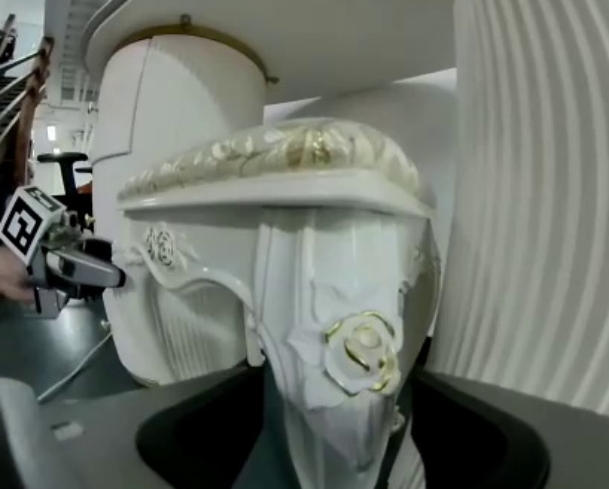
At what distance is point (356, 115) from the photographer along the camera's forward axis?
1.840ft

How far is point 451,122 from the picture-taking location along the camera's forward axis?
45.7 cm

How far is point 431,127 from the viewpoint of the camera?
0.480m

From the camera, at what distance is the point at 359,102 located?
55.5 cm

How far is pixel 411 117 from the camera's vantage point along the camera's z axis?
1.637 feet

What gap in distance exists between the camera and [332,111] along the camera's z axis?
59.0cm

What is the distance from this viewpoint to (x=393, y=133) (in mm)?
522

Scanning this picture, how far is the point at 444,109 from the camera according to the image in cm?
46.1
